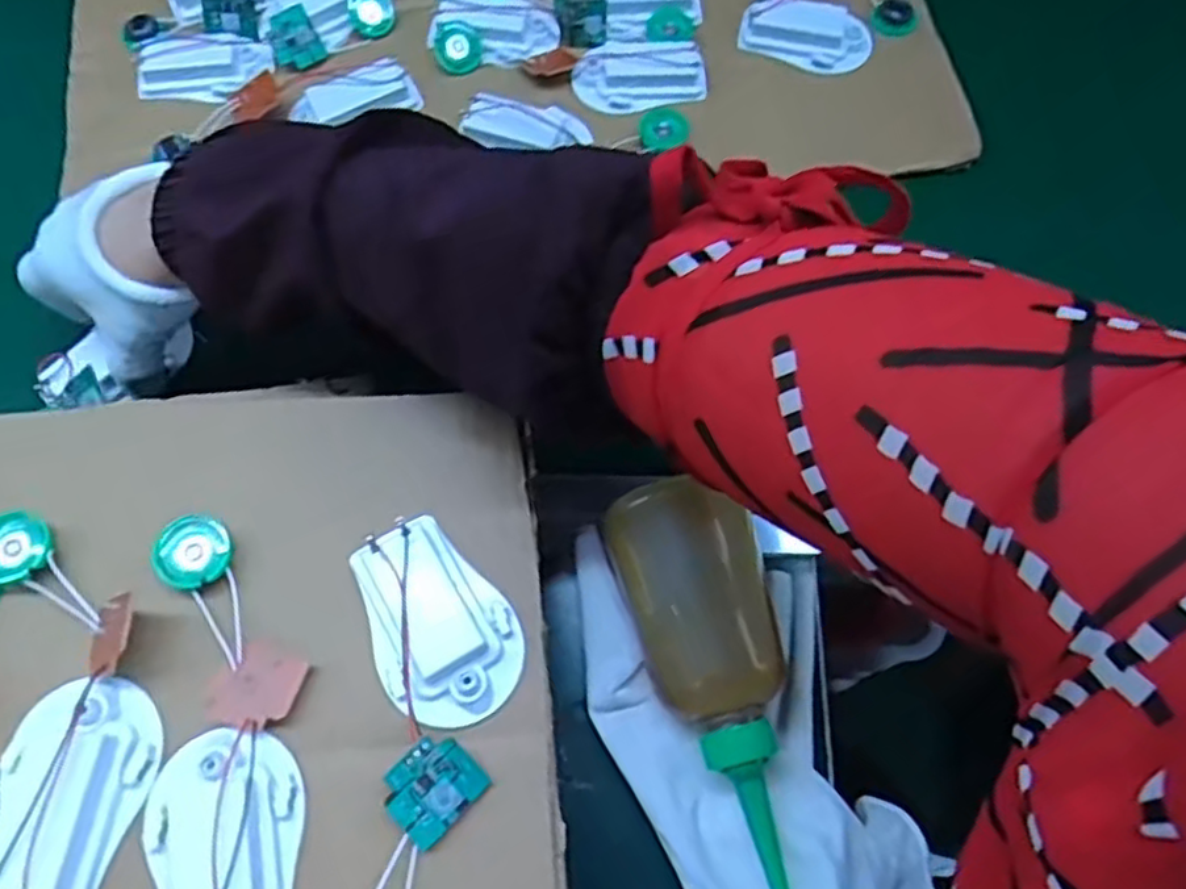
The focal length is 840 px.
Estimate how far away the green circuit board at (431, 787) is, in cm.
29.4
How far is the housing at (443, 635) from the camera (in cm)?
31.7
